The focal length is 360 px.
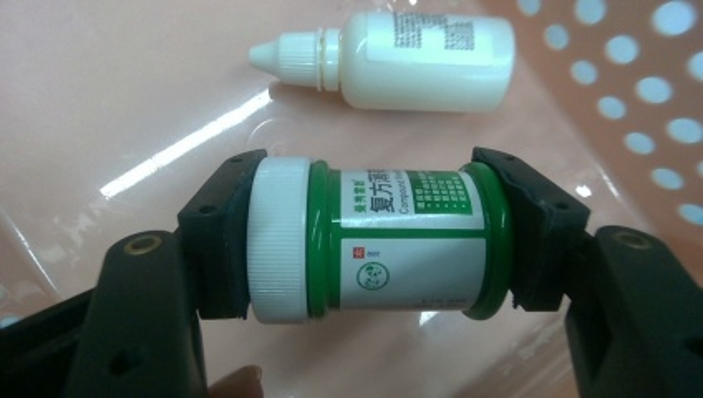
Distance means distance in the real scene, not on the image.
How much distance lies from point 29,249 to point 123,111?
61 mm

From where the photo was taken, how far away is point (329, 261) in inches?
2.74

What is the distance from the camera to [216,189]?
0.068 meters

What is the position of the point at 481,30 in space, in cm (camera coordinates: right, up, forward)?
(3.9, 5.1, 10.8)

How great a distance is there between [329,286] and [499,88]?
0.277 ft

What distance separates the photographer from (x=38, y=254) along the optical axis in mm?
132

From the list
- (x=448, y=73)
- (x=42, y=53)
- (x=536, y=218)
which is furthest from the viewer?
(x=42, y=53)

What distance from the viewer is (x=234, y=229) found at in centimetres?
6.4

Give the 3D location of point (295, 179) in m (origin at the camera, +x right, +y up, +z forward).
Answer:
(-0.011, 0.004, 0.073)

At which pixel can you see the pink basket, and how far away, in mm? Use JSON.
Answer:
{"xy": [630, 100], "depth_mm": 111}

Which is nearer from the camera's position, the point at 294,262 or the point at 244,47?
the point at 294,262

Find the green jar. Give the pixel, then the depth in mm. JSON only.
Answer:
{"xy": [402, 244], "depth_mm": 69}

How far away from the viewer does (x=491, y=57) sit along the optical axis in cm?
10.9

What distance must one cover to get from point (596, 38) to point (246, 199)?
4.45 inches

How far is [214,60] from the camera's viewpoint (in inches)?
5.39

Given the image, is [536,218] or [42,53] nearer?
[536,218]

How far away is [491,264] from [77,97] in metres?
0.154

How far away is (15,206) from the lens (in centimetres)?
13.3

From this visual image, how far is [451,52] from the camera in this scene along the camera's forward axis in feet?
0.355
